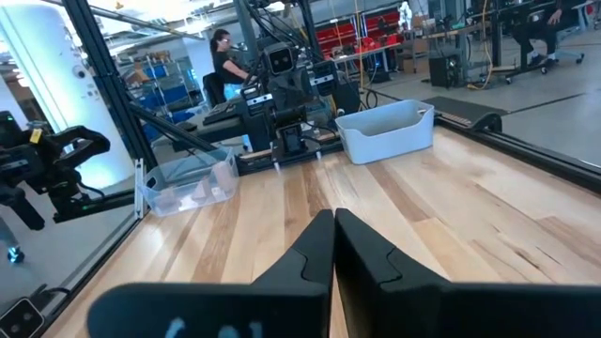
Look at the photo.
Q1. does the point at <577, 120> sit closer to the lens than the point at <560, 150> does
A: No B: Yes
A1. A: No

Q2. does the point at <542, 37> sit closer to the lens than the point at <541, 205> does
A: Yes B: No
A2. B: No

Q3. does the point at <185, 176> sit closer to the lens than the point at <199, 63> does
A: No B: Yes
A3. B: Yes

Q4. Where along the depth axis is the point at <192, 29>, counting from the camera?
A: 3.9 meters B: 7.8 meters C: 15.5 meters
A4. A: 3.9 meters

